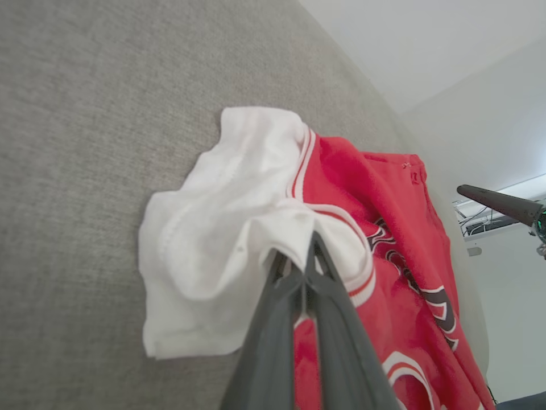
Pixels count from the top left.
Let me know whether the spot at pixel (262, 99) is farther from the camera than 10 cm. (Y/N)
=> Y.
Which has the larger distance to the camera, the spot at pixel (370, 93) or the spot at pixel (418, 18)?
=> The spot at pixel (418, 18).
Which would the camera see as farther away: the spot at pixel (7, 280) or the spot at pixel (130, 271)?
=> The spot at pixel (130, 271).
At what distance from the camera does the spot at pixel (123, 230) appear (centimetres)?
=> Approximately 10.9 cm.
